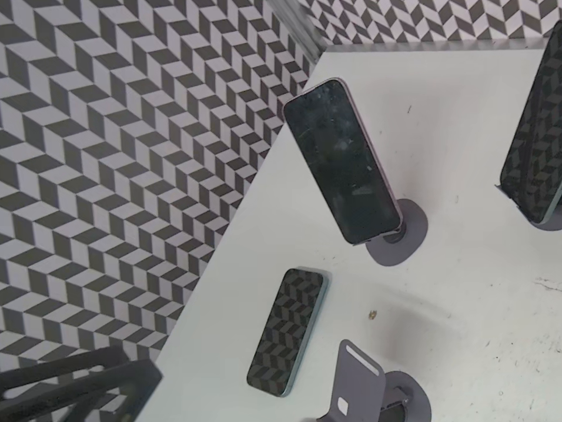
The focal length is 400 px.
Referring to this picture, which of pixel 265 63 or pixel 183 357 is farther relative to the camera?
pixel 265 63

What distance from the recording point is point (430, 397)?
34.7 cm

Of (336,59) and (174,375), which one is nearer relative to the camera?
(174,375)

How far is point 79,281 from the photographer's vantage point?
0.65 metres

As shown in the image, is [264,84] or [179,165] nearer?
[179,165]

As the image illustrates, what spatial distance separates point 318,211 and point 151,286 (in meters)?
0.30

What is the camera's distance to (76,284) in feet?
2.12

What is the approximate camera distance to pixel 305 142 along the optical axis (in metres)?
0.41

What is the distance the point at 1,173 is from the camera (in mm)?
591

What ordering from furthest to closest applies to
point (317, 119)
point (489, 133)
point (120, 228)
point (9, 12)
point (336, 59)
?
point (336, 59) > point (120, 228) > point (9, 12) > point (489, 133) > point (317, 119)

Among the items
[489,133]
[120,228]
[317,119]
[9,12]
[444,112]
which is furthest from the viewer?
[120,228]

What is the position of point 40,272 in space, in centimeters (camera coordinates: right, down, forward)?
(-28.8, 8.0, 62.4)

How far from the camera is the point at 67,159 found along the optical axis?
0.62 metres

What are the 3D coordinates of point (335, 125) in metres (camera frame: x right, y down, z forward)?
(0.056, -0.076, 0.394)

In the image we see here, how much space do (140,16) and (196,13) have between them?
0.08 metres

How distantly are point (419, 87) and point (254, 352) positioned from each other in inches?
16.01

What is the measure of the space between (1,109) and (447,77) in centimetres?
52.5

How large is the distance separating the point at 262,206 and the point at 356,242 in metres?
0.25

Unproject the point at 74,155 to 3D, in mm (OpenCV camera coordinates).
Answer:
(-242, -58, 623)

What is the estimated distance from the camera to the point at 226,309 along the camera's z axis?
0.60m

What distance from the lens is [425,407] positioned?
1.132 feet

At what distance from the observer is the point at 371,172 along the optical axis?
0.40m

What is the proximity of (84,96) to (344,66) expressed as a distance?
36.2 cm
